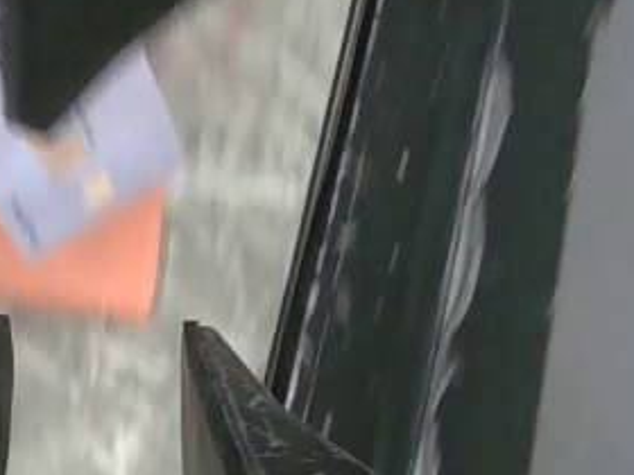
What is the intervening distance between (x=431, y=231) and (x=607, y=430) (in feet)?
0.399

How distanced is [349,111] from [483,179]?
6.9 cm

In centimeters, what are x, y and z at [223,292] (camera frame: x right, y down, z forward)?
(-3.8, 2.2, 39.1)

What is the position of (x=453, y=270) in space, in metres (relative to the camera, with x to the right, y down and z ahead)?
(0.057, 0.014, 0.440)

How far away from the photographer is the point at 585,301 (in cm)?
47.2

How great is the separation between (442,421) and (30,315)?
179 mm

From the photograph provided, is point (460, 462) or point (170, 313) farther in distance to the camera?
point (460, 462)

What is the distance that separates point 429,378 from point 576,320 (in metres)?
0.084

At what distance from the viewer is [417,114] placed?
44.8 centimetres

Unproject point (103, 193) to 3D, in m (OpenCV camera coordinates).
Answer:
(-0.059, -0.012, 0.264)

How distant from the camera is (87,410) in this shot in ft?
1.169

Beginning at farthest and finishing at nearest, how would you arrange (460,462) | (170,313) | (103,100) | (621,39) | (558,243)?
(621,39) > (558,243) > (460,462) > (170,313) > (103,100)

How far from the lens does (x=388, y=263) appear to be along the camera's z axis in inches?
16.84

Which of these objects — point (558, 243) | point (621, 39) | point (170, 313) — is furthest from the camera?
point (621, 39)

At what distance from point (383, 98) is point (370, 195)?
0.045 metres

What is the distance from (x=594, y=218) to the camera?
48.4cm

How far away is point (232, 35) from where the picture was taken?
0.412 meters

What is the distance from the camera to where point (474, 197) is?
452 millimetres

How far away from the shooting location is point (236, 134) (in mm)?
405

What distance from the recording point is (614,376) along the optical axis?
18.64 inches

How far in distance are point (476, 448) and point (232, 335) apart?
0.387 ft

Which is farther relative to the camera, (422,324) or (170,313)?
(422,324)
